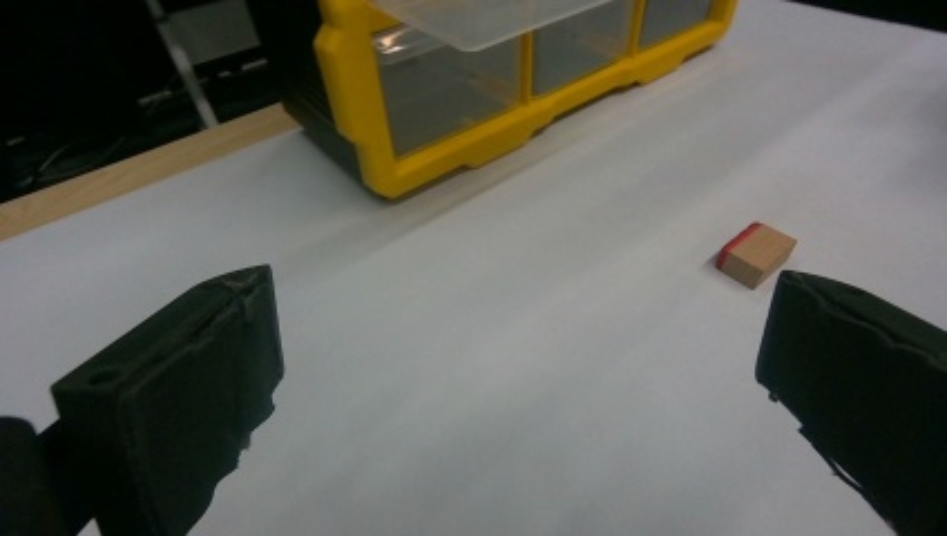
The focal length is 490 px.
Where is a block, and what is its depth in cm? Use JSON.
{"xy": [760, 255], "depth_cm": 25.5}
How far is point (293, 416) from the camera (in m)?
0.220
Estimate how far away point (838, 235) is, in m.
0.284
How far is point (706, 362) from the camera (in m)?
0.229
